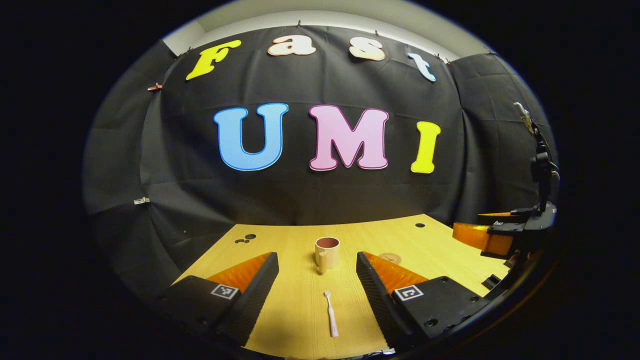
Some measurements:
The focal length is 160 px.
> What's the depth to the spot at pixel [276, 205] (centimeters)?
roughly 71.2 centimeters
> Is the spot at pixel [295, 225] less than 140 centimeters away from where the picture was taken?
yes
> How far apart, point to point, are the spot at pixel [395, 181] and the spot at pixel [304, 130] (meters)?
roughly 0.500 meters
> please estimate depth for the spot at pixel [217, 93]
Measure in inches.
roughly 19.6 inches
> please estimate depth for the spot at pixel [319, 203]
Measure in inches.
roughly 28.5 inches
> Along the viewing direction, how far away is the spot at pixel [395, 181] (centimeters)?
roughly 71.6 centimeters
